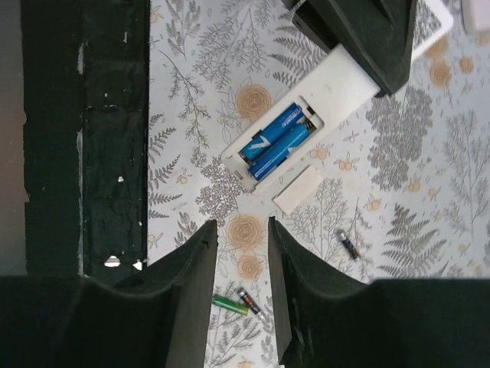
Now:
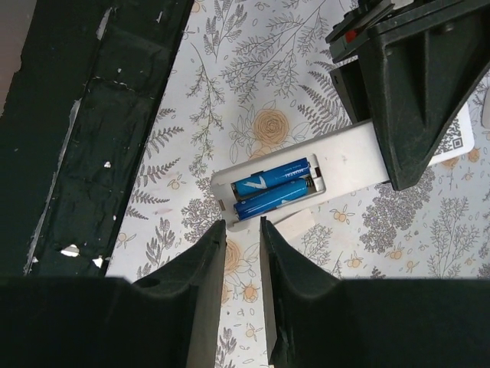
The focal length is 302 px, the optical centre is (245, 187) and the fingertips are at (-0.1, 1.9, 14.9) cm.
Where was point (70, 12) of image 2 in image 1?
[51, 59]
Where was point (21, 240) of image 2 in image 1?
[69, 262]
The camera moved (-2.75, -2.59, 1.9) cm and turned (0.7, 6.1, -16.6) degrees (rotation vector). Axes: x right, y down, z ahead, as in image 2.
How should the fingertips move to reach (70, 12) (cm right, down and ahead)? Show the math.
In image 1: (51, 59)
Lens distortion: small
Corrected for the turn = (51, 59) rotated by (-0.7, -6.1, 16.6) degrees = (53, -4)
Parallax in x = 53 − 70 = -17 px
Pixels from centre = 53 − 245 = -192 px
Depth = (focal length × move right − pixels from centre × move ahead) ÷ parallax = (302 × (-2.75) − (-192) × 1.9) ÷ (-17) = (-830.5 − (-364.8)) ÷ (-17) = -465.7 ÷ (-17) = 27.4 cm
Right of the camera ≈ -16.2 cm
Down from the camera ≈ -16.1 cm
From the fingertips = (right, down, depth) − fingertips = (-16.2, -16.1, 27.4) − (-0.1, 1.9, 14.9) = (-16.1, -18.0, 12.5) cm
Between the fingers? no
